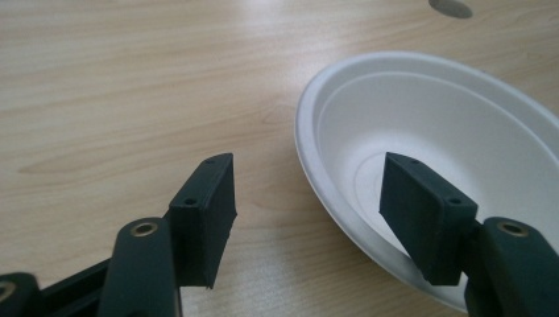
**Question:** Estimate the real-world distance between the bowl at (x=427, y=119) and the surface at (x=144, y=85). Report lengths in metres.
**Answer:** 0.177 metres

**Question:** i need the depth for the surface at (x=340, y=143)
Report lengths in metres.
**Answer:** 0.157 metres

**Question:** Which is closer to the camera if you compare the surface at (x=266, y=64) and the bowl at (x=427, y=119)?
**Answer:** The bowl at (x=427, y=119)

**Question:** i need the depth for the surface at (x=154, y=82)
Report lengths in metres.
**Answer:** 0.191 metres

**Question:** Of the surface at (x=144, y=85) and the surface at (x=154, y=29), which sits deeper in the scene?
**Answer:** The surface at (x=154, y=29)

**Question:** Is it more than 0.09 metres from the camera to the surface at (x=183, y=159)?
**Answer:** Yep

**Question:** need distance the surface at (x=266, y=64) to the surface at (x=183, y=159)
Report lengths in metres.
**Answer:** 0.103 metres

